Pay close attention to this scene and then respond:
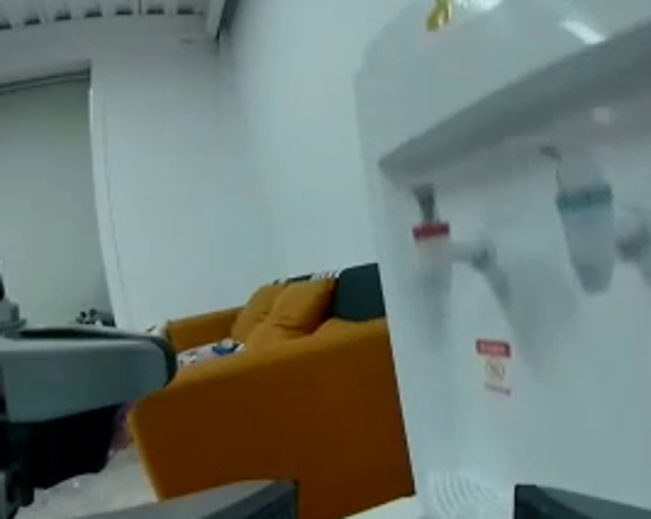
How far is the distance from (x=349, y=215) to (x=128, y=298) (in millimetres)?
2018

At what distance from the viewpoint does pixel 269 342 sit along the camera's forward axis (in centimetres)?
124.1

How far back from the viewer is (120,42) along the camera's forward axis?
275.3 centimetres

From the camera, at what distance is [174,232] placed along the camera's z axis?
8.907 ft

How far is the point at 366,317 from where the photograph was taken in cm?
99.4

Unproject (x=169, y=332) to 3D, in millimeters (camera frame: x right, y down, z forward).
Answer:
(-903, 400, 2087)

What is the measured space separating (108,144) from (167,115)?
0.485 metres

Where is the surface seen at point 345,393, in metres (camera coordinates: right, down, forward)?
(0.031, 0.245, 0.651)

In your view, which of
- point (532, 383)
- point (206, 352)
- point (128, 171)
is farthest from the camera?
point (128, 171)

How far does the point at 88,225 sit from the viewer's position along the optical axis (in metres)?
2.794

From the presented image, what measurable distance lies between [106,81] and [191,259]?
1583mm

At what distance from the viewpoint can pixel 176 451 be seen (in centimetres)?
55.0

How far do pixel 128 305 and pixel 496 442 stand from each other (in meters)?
2.798

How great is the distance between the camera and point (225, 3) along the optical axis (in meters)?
2.689

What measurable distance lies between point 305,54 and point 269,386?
4.560 feet

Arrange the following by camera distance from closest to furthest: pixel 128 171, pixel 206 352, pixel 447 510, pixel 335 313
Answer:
1. pixel 447 510
2. pixel 335 313
3. pixel 206 352
4. pixel 128 171

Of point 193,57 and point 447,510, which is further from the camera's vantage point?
point 193,57

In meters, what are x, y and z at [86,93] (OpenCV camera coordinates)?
(-2.018, -1.388, 2.863)

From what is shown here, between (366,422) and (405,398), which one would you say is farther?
(366,422)

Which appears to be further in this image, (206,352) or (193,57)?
(193,57)

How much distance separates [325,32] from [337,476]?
4.678ft

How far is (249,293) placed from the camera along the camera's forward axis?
2.763 meters

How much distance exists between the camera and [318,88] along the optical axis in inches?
55.68
